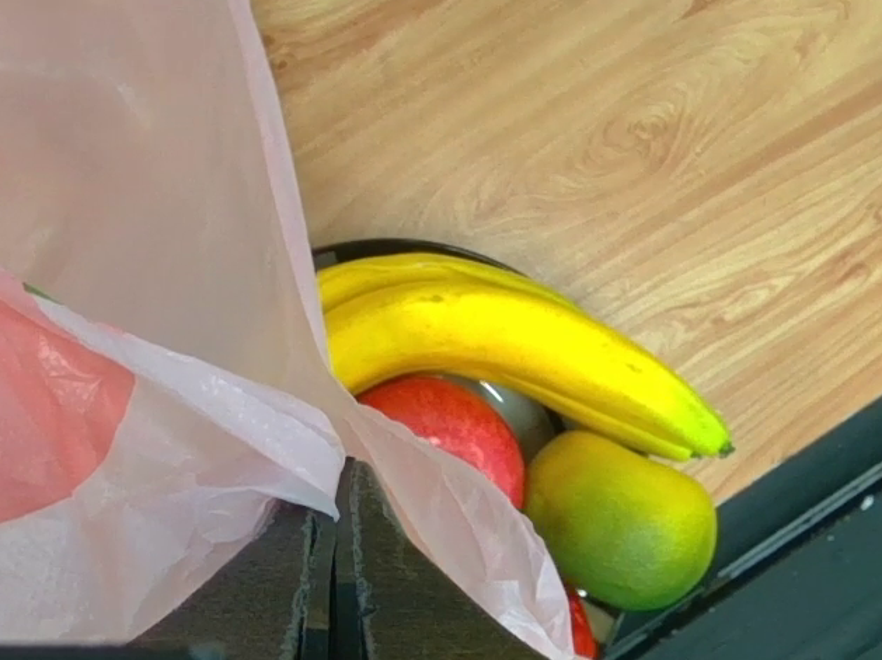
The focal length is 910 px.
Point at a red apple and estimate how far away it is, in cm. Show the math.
Pixel: (449, 416)
Edge pixels: (392, 381), (525, 470)
Span in the image = √((525 - 392)² + (470 - 381)²) = 160 px
Actual span ≈ 5.9 cm
Depth = focal length × actual span / span in the image = 910 × 5.9 / 160 = 33.6 cm
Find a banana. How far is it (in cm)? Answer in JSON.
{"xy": [474, 330], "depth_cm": 31.4}
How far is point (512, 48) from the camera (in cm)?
39.3
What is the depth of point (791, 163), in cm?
41.4
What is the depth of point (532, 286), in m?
0.326
